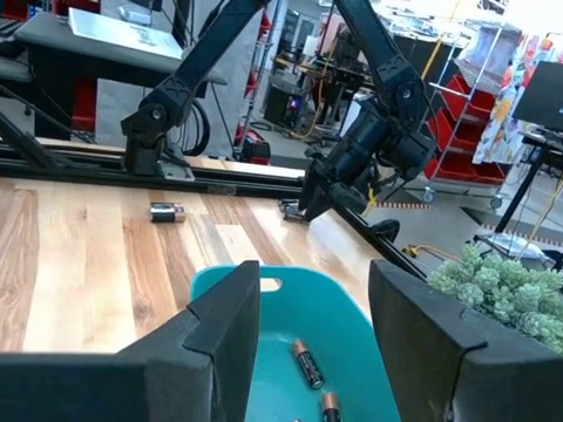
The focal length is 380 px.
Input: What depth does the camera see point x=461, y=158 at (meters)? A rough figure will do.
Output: approx. 3.8 m
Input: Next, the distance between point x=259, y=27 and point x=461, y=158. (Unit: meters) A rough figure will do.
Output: approx. 2.6 m
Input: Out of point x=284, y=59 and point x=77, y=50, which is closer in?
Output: point x=77, y=50
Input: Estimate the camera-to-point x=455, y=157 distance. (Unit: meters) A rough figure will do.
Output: approx. 3.8 m
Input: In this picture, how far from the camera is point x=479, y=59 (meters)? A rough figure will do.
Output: approx. 3.5 m
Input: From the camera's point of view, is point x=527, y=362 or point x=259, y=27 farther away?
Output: point x=259, y=27
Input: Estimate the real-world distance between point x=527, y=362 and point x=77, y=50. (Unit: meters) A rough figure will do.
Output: approx. 1.0 m
